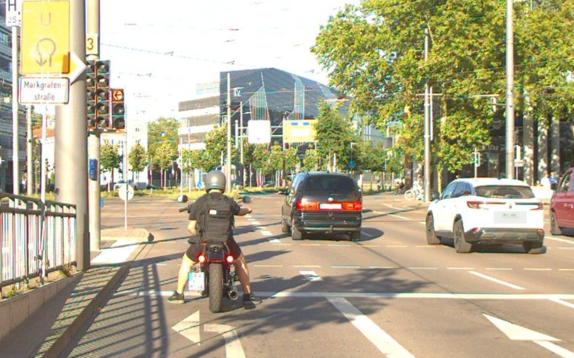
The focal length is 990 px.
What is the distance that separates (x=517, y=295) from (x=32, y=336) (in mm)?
7292

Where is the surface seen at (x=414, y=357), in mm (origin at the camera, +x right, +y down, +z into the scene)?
(1105, 1485, 8681)

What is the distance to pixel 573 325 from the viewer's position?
35.4 ft

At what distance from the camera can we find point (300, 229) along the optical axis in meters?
24.9

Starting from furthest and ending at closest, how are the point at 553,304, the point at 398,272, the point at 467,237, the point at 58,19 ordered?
the point at 467,237
the point at 398,272
the point at 553,304
the point at 58,19

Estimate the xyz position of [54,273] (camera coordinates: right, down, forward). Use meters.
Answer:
(-3.16, 1.23, 13.26)

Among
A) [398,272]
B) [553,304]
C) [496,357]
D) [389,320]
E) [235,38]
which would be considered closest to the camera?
[496,357]

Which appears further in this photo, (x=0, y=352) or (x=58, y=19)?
(x=58, y=19)

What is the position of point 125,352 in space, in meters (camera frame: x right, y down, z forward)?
(-1.41, 1.45, 8.59)

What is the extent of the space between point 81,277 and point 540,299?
6162 millimetres

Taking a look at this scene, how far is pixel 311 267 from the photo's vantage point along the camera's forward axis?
17.0 metres

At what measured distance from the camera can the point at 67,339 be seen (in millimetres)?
8897

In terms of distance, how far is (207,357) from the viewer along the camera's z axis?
8364 mm

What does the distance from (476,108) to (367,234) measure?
5214 cm

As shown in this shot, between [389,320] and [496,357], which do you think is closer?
[496,357]

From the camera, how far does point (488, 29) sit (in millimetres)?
67627

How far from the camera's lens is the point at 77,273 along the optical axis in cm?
1358

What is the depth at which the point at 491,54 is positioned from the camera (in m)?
69.8

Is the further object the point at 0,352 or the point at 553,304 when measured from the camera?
the point at 553,304

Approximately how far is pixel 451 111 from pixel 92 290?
6374cm

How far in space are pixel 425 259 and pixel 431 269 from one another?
2164 mm

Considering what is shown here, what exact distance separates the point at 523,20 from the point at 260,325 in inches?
2741

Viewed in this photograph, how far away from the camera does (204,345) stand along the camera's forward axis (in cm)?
902
